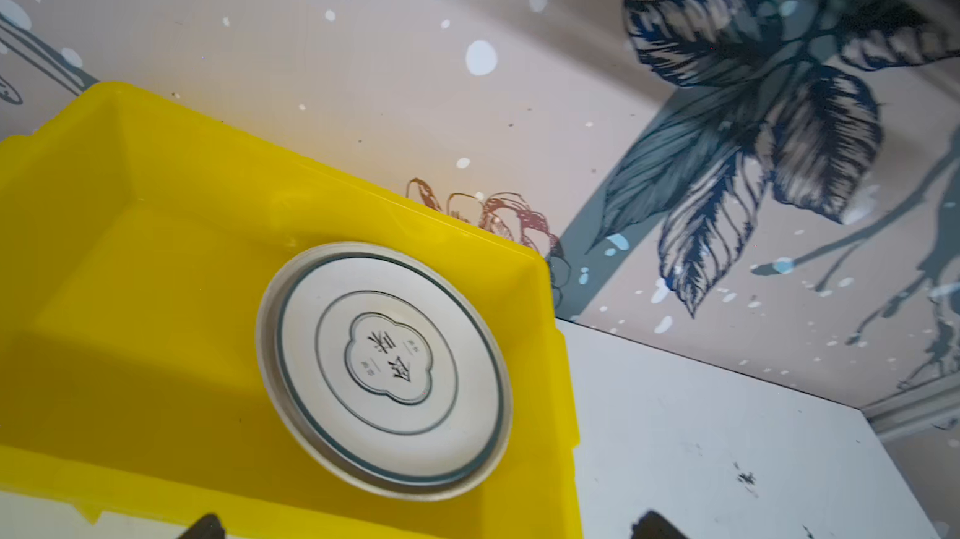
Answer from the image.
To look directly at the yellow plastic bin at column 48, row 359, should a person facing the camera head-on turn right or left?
Right
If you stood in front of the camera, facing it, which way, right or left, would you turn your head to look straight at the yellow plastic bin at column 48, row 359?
Right
